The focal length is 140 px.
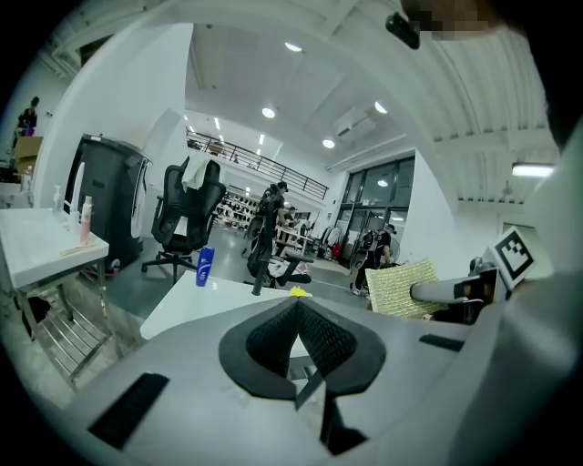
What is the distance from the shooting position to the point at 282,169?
5865 millimetres

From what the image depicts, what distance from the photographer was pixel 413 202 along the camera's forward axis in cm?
302.0

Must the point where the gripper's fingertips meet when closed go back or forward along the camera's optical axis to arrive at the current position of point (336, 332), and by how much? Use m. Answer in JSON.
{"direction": "back", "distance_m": 0.043}

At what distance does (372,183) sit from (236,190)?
5.554 metres

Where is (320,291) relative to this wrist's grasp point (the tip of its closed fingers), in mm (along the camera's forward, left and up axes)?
(2194, -452, -1030)

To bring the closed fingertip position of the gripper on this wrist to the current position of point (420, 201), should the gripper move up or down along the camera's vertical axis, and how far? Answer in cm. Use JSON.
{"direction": "up", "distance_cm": 82.9}

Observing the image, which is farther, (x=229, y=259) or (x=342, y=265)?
(x=342, y=265)

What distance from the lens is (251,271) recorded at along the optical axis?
1.145 m

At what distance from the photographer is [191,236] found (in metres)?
1.034

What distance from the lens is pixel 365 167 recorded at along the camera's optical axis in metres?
5.267

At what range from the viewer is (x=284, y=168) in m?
5.851

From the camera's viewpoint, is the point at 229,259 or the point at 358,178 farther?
the point at 358,178

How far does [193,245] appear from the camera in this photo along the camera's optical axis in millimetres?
1048

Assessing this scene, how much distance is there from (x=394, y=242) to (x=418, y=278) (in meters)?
4.012

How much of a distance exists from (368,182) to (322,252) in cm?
346.7

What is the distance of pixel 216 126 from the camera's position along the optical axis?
4.520m

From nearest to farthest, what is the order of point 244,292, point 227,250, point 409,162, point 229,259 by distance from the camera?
point 244,292, point 229,259, point 227,250, point 409,162

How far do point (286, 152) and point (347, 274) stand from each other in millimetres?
5637

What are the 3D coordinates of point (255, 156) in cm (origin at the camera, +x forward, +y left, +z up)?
(549.1, 170.3, 330.0)

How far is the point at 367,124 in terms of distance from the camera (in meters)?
3.559

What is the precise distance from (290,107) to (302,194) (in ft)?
11.550

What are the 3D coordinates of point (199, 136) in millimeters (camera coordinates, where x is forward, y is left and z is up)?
(4485, 4058, 4019)

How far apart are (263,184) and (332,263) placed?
166.61 inches

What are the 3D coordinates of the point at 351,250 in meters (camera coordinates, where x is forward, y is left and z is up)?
(4.872, -2.114, -0.739)

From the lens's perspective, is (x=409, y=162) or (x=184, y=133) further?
(x=409, y=162)

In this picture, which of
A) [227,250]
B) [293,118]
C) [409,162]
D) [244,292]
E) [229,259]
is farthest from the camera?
[293,118]

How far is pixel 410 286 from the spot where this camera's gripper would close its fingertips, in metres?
0.177
